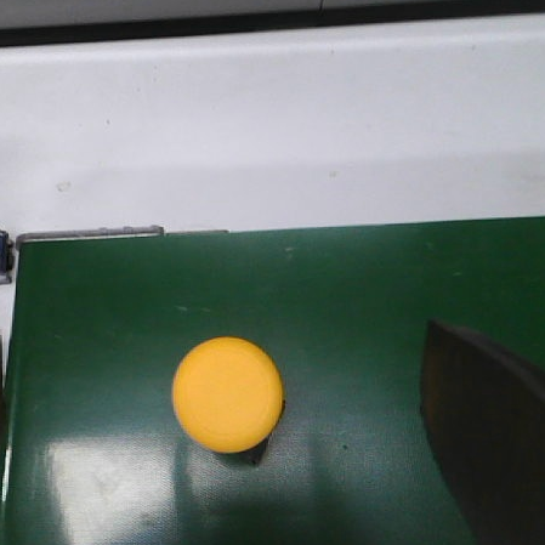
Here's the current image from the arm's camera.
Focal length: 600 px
**Question:** camera to the yellow button seen at column 227, row 385 distance pls
No need to be exact.
**Answer:** The depth is 0.22m.

**Question:** Measured side to side, is the yellow button seen at column 227, row 385 larger than 0.08m?
**Answer:** Nope

